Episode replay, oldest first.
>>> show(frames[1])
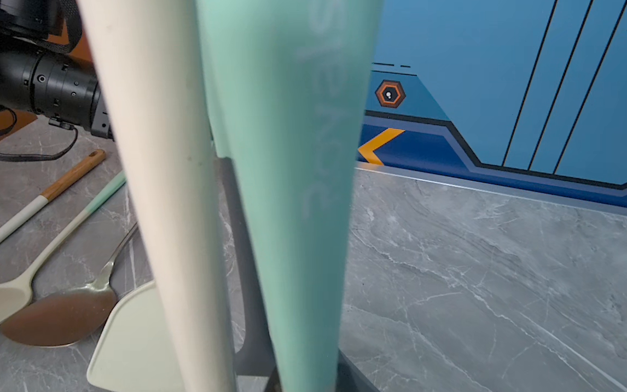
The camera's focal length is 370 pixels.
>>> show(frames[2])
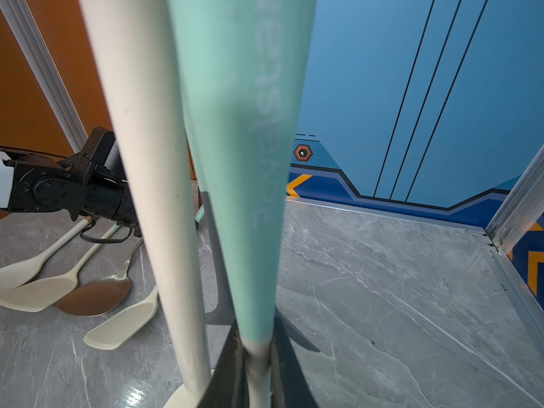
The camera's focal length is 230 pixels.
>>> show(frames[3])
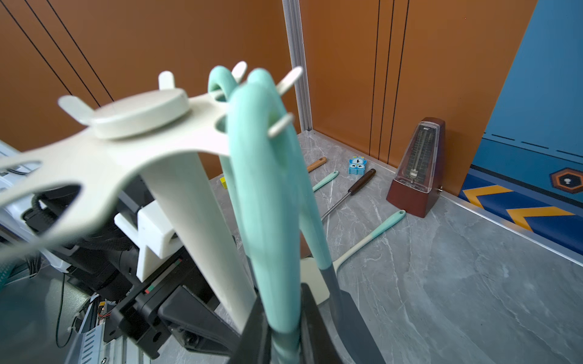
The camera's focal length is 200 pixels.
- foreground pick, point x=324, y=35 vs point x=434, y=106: Point x=434, y=106.
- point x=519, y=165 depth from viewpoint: 40 cm.
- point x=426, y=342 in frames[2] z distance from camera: 36 cm.
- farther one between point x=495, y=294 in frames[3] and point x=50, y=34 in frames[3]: Point x=50, y=34 in frames[3].
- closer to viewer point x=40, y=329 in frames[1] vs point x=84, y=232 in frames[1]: Point x=40, y=329 in frames[1].
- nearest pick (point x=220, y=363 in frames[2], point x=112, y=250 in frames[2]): Point x=220, y=363 in frames[2].
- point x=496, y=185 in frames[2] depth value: 52 cm.
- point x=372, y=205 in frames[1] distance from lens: 55 cm.
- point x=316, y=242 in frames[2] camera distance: 50 cm.
